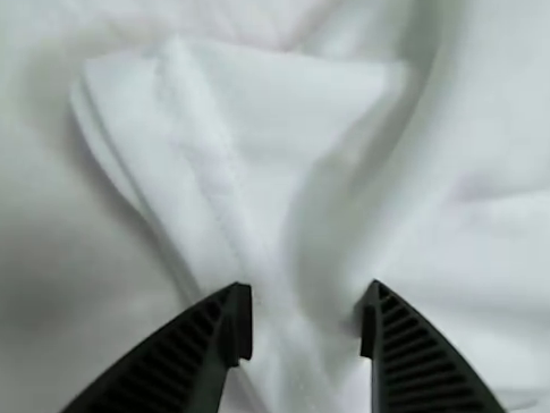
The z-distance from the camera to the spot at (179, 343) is 10.3 cm.
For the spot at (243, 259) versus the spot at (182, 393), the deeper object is the spot at (243, 259).
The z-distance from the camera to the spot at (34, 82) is 11.5 cm.
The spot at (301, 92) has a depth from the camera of 11.7 cm.
